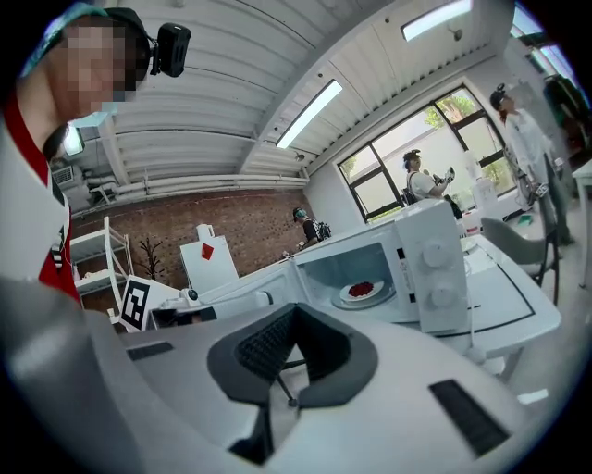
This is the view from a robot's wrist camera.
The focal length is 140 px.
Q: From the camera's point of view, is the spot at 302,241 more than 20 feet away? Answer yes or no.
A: No.
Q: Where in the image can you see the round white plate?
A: 344,297
